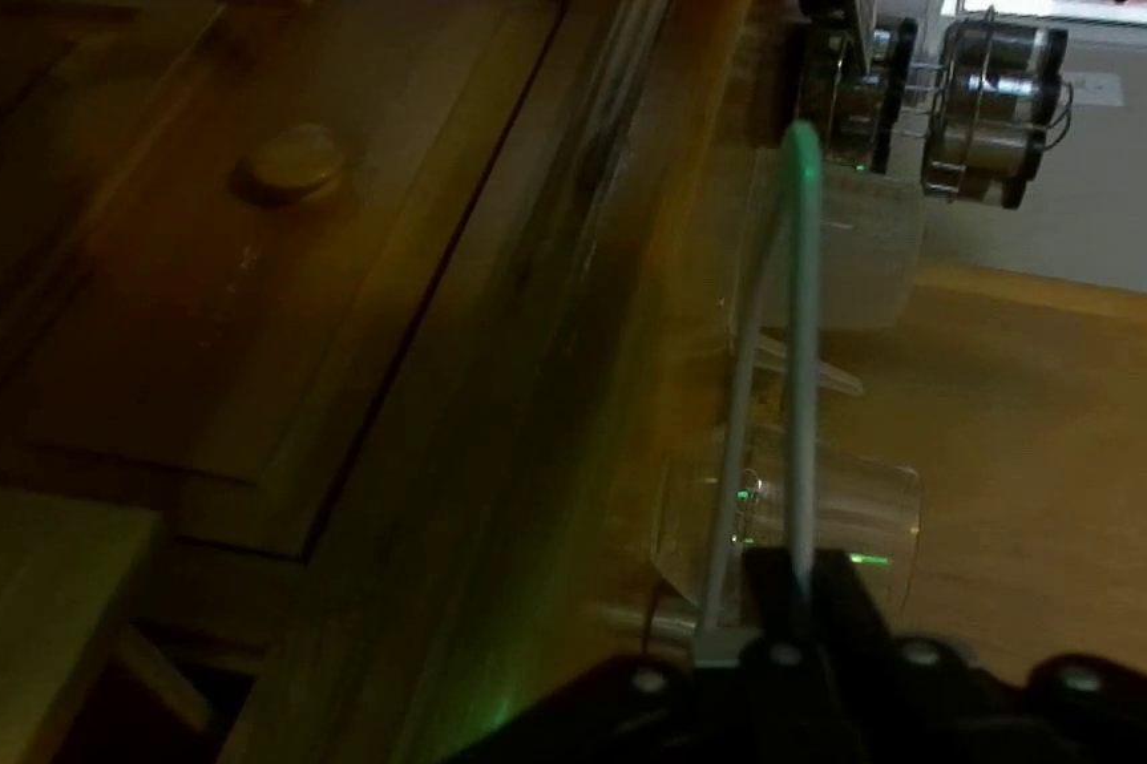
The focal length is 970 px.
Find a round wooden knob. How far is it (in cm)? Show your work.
Location: (295, 161)
Endpoints: (252, 188), (334, 142)
Span in the image = √((334 - 252)² + (188 - 142)²) = 94 px
Physical span ≈ 4.3 cm
Depth = focal length · physical span / span in the image = 970 · 4.3 / 94 = 44.4 cm
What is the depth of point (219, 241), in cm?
44.2
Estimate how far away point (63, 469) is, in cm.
37.5
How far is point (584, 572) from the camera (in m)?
0.296
